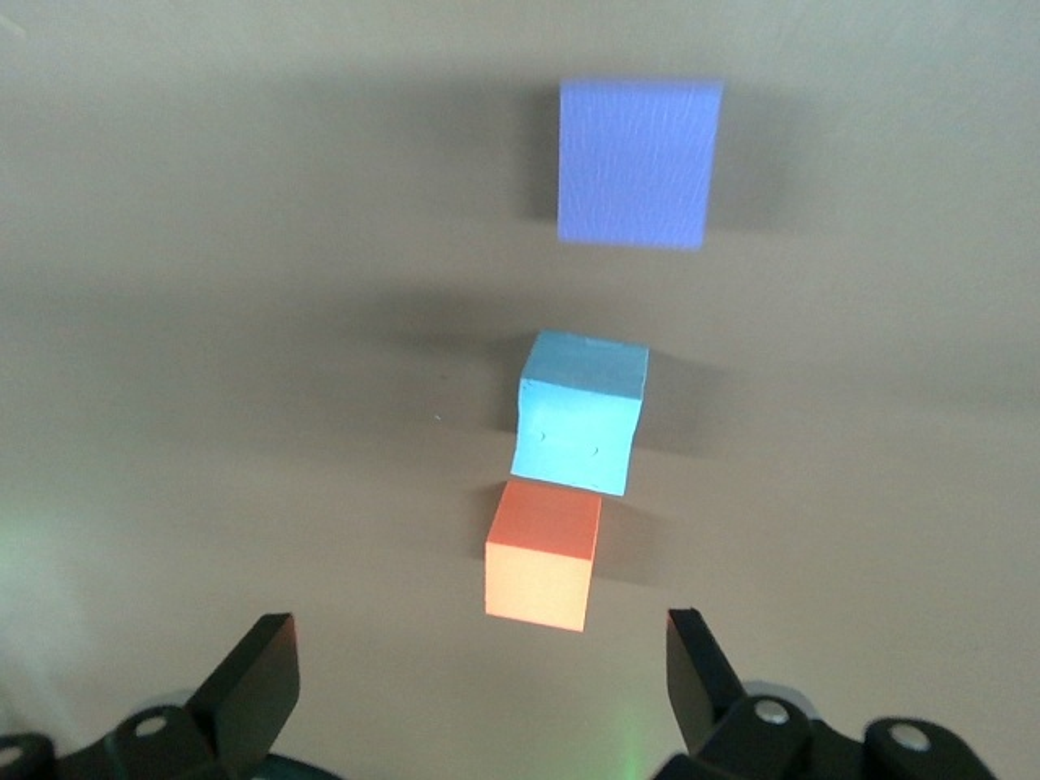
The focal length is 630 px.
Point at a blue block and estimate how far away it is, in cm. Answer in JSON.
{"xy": [637, 138], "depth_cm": 24.5}
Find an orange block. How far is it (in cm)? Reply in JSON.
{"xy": [540, 551], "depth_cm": 36.6}
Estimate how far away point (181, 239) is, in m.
0.383
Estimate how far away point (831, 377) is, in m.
0.336
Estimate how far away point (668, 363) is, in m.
0.353
